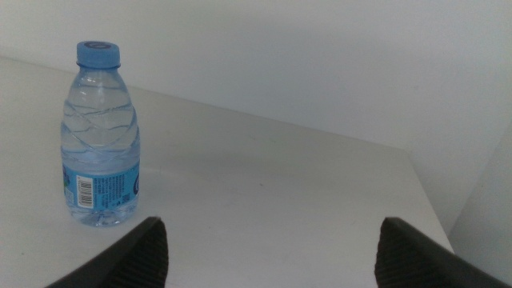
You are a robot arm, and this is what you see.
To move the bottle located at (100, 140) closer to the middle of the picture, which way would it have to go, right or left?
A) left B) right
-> B
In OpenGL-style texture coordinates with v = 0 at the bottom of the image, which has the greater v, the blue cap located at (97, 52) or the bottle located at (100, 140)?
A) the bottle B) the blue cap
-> B
